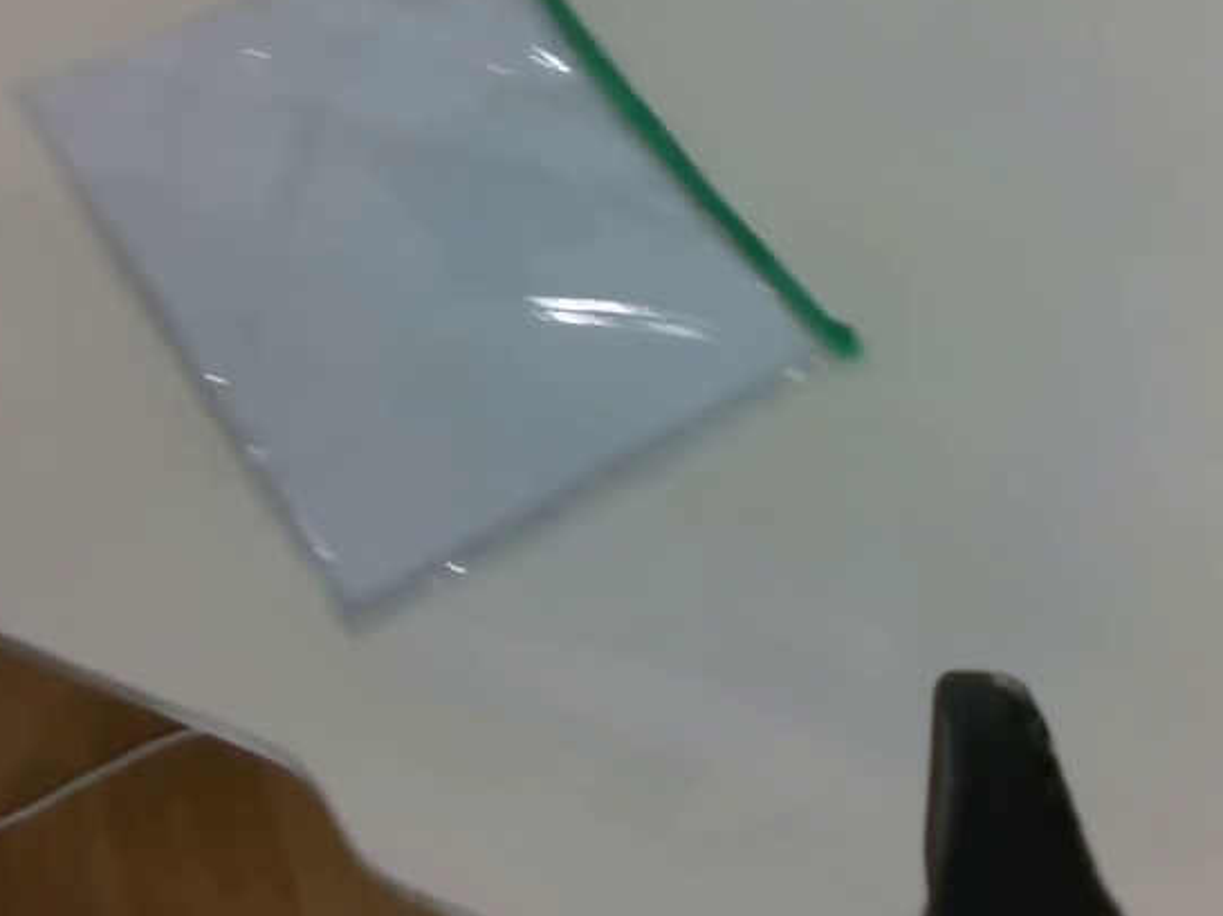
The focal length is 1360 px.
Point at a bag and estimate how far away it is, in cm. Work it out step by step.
Pixel: (414, 225)
Edge pixels: (194, 373), (642, 104)
Size in the image = √((642 − 194)² + (373 − 104)²) = 523 px
True size ≈ 21.9 cm
Depth = focal length × true size ÷ size in the image = 1360 × 21.9 ÷ 523 = 56.9 cm
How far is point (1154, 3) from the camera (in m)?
0.662
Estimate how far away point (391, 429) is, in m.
0.495
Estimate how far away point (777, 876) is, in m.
0.419
